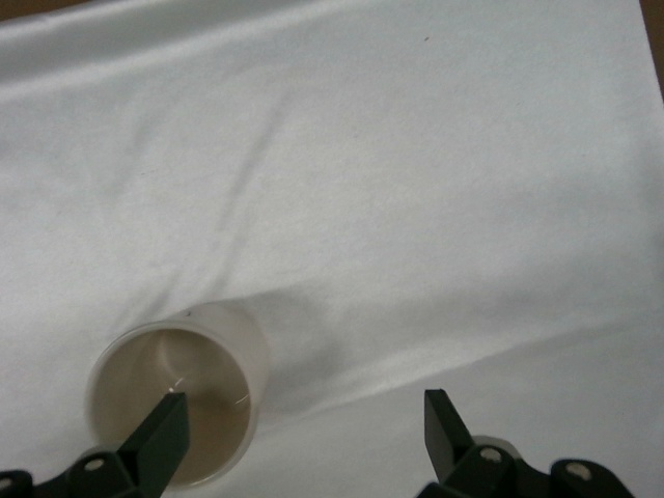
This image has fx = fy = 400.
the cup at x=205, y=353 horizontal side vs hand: left
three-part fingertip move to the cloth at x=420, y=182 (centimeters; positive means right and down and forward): [+7.7, -9.5, +15.2]
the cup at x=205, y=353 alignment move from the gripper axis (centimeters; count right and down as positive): [-8.5, +3.3]
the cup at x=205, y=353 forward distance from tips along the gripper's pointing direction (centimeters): 13.5
